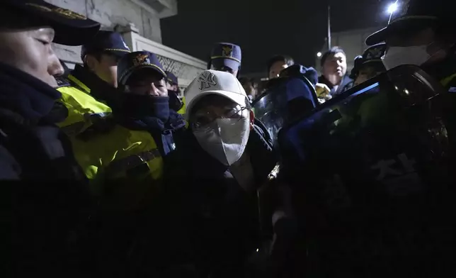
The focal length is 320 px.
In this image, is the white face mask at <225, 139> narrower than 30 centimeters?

Yep.

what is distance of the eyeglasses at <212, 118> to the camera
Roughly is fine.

84 centimeters.

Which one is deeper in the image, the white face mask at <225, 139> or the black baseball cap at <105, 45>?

The black baseball cap.

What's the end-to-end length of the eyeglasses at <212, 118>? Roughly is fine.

16 centimeters.

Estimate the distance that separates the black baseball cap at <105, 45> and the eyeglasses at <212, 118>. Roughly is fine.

68 centimeters.

